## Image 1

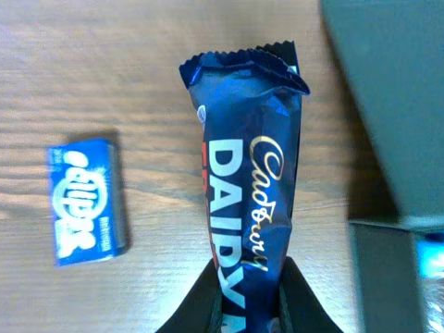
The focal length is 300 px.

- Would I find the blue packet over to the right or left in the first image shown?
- left
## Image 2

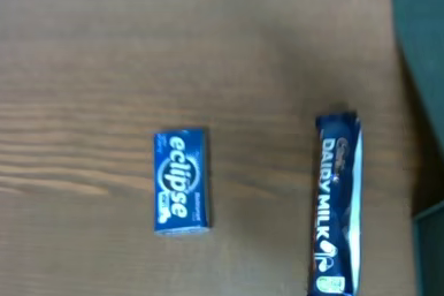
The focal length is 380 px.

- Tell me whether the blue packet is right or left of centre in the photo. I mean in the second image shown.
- right
